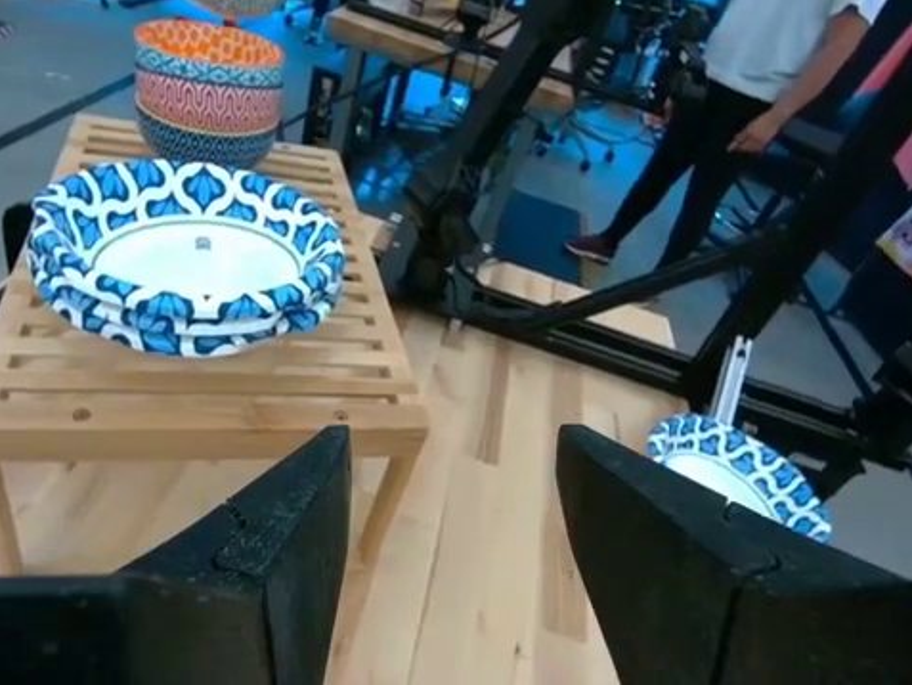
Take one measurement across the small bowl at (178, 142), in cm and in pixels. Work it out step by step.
Real size ~ 10.4 cm
Edge pixels: (140, 130), (268, 151)
Size in the image = sqrt((268 - 140)**2 + (151 - 130)**2) = 130 px
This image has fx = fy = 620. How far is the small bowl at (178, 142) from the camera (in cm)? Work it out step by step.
Distance = focal length * real size / size in the image = 620 * 10.4 / 130 = 49.6 cm
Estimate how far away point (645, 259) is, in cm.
315.3
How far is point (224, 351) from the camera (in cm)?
33.7
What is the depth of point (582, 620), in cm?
50.9
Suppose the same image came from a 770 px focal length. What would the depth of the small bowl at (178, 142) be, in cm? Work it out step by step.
Distance = focal length * real size / size in the image = 770 * 10.4 / 130 = 61.6 cm
